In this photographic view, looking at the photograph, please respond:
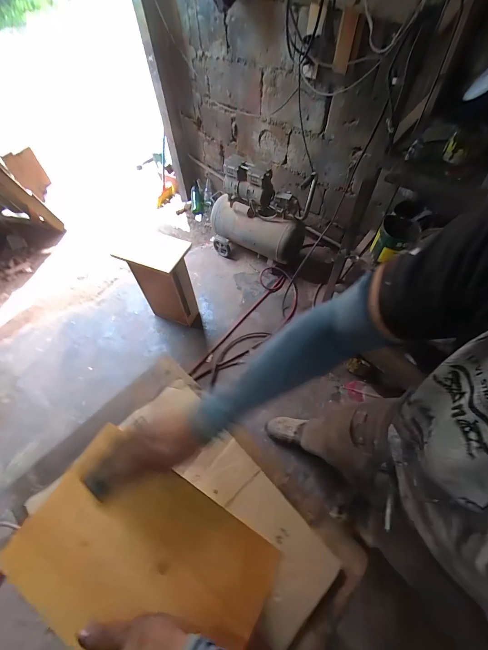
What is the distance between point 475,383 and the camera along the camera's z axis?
0.217 meters

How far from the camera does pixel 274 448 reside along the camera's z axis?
4.281ft

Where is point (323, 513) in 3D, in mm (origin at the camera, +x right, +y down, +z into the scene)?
(240, 571, 837)

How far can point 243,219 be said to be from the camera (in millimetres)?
1687

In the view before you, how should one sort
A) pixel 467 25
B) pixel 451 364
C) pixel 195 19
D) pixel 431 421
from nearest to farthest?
pixel 451 364, pixel 431 421, pixel 467 25, pixel 195 19

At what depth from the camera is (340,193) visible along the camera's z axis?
1645 mm

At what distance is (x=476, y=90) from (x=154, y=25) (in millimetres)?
1686

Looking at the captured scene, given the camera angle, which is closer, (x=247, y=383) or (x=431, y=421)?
(x=431, y=421)

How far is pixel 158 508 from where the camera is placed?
1.264ft

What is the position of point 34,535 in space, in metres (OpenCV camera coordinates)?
(-0.284, 0.286, 0.375)

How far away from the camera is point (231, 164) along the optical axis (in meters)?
1.547

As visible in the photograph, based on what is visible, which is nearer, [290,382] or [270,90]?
[290,382]

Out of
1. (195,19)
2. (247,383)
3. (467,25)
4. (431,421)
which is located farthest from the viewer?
(195,19)

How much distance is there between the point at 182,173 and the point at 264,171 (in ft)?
4.014

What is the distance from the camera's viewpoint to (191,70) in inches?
67.35

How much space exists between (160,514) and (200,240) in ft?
6.606

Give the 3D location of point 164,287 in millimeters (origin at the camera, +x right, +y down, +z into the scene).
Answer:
(-427, -203, 1478)

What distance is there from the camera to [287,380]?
40.2cm

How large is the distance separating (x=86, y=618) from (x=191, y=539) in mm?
137

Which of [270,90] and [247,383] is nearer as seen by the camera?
[247,383]

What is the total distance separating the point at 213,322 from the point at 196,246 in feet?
2.458

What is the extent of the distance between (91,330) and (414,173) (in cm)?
177.3

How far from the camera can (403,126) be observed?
104.1 centimetres
